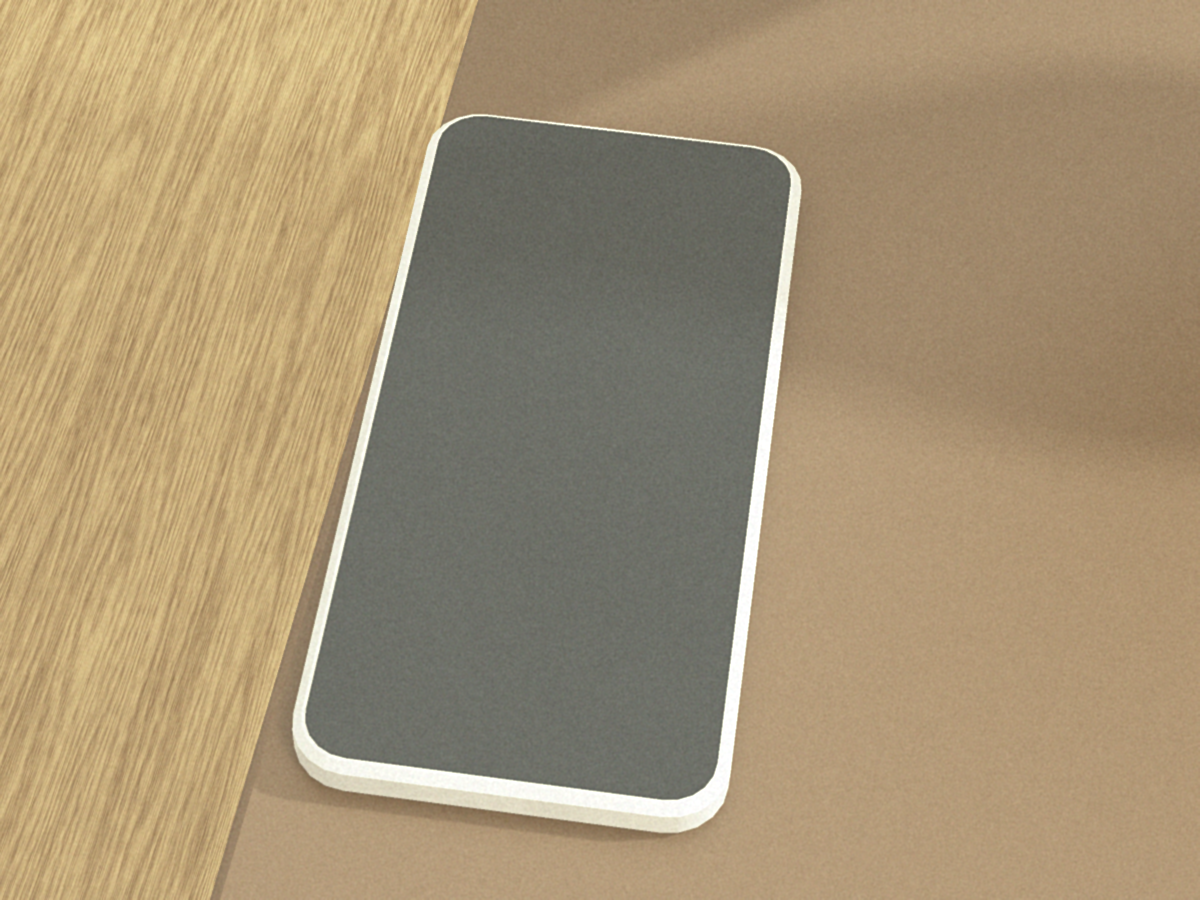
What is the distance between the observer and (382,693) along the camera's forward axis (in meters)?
0.44

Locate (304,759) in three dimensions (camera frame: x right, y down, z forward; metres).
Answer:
(-0.047, 0.049, 0.438)

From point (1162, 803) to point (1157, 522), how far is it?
2.19 inches

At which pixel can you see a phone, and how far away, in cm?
(559, 480), 46.8 cm

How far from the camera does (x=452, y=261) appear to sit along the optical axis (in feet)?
1.63

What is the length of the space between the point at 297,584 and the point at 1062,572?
1132 mm

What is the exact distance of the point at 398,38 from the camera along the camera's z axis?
1.84 metres

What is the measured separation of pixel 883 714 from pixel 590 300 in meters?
0.09

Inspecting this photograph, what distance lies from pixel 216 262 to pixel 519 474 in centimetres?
127.3

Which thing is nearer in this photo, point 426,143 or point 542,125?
point 542,125

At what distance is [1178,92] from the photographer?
539 millimetres

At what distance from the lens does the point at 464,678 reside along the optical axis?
44.3 centimetres

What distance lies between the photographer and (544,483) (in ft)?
1.53

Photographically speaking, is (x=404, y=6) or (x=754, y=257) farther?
(x=404, y=6)

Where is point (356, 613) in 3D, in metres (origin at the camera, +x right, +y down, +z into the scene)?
(-0.040, 0.027, 0.450)

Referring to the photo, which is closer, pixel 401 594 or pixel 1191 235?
pixel 401 594

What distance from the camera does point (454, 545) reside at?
45.9cm

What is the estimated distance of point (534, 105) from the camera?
53.2 cm
